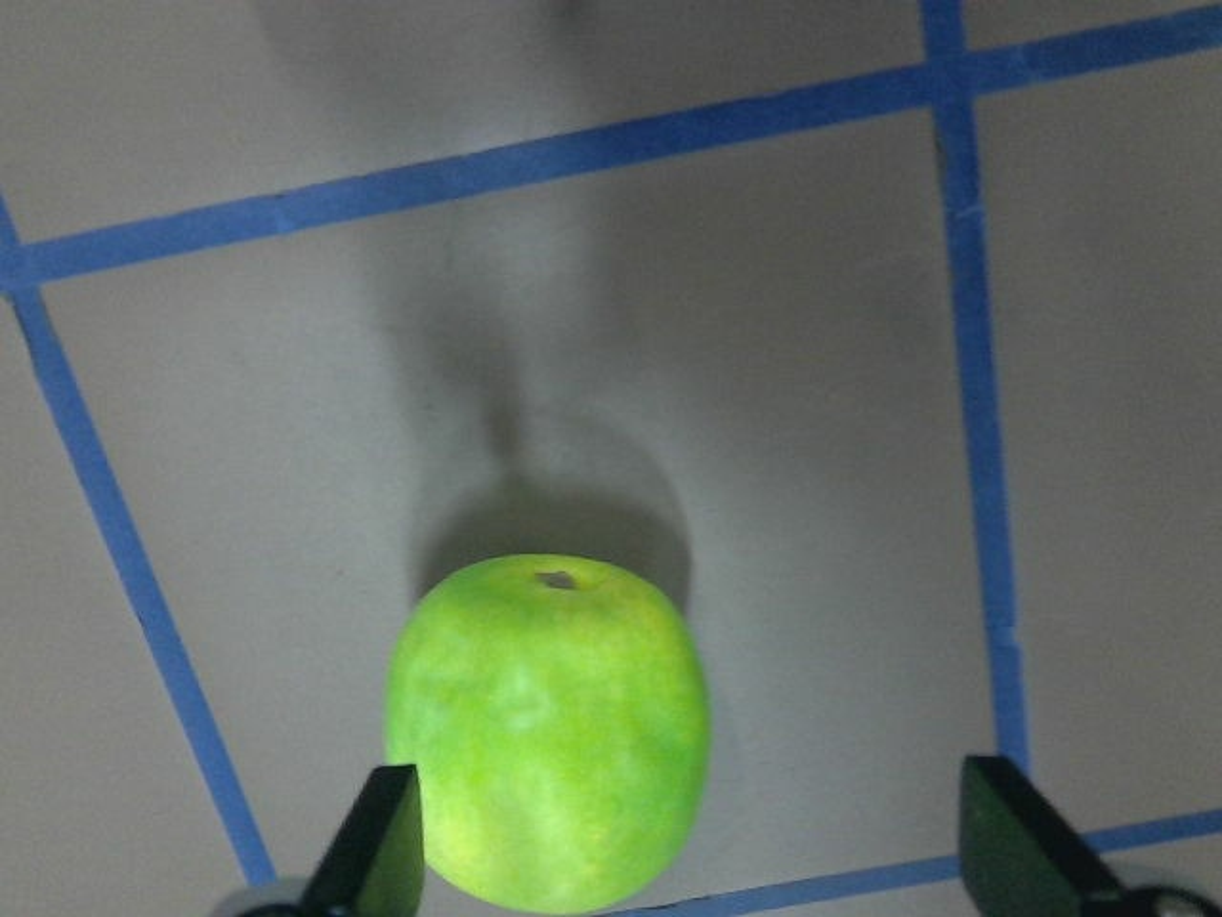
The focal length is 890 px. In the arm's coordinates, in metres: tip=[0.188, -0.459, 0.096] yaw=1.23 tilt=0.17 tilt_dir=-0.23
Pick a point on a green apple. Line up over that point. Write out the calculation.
Green apple: at (548, 702)
Spot straight below the gripper: (663, 633)
Error right in the picture ≈ -0.027 m
Error up in the picture ≈ -0.005 m
Picture right, in the arm's axes = (cos(yaw), sin(yaw)) = (cos(1.23), sin(1.23)) = (0.334, 0.942)
Picture up, in the arm's axes = (-sin(yaw), cos(yaw)) = (-0.942, 0.334)
Move = error right × picture right + error up × picture up = -0.027 × (0.334, 0.942) + (-0.005) × (-0.942, 0.334) = (-0.004, -0.027) m
New position = tip + move = (0.188, -0.459) + (-0.004, -0.027) = (0.184, -0.486) m
Length of the move = √((-0.004)² + (-0.027)²) = 0.027 m
Lined up before moving (within 0.02 m)? 0.027 ≥ 0.02, so no
